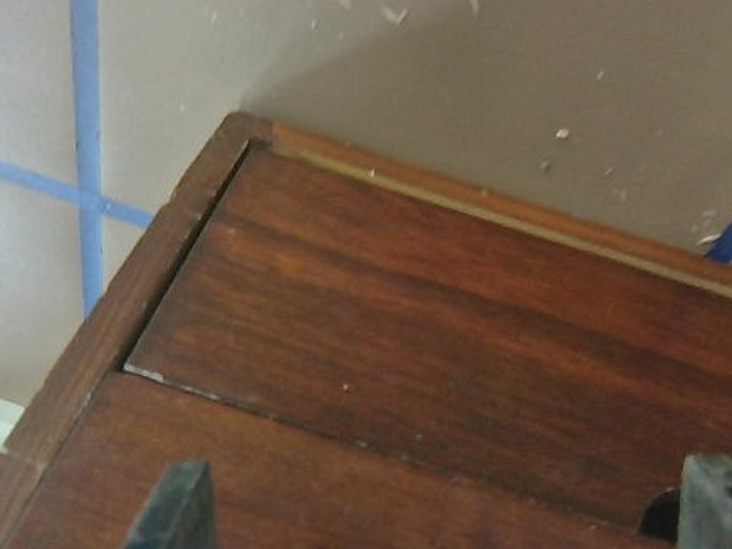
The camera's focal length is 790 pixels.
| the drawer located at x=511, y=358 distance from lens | 0.230 meters. |
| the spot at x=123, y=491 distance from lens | 0.180 meters. |
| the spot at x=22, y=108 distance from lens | 0.310 meters. |
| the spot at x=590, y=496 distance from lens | 0.203 meters. |
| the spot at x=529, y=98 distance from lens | 0.251 meters. |
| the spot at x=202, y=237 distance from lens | 0.239 meters. |
